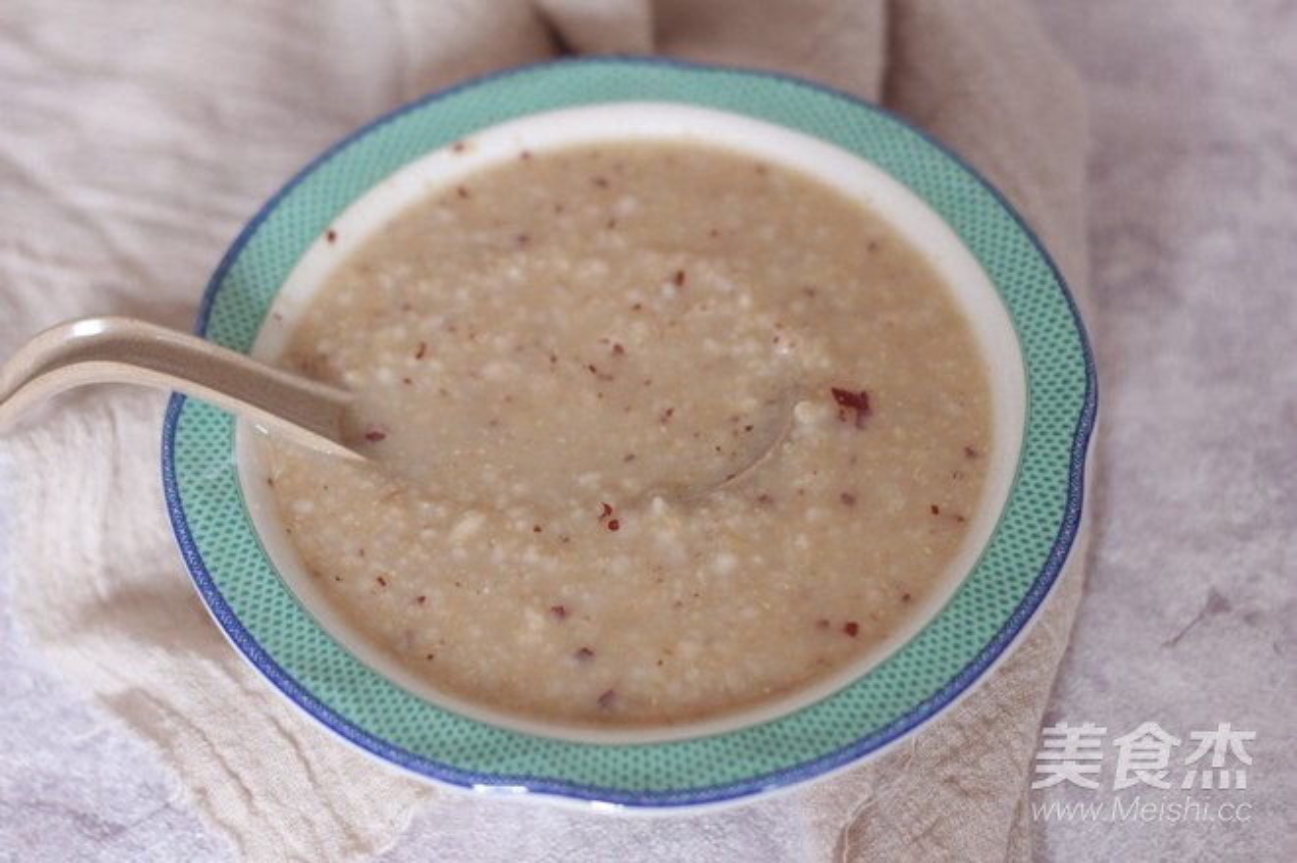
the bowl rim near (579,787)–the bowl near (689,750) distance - 0.9in
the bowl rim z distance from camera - 18.3in
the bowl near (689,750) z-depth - 18.5in
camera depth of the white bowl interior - 22.9in
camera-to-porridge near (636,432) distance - 20.5in
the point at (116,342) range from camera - 20.4in
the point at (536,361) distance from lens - 21.0in
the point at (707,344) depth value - 21.0in
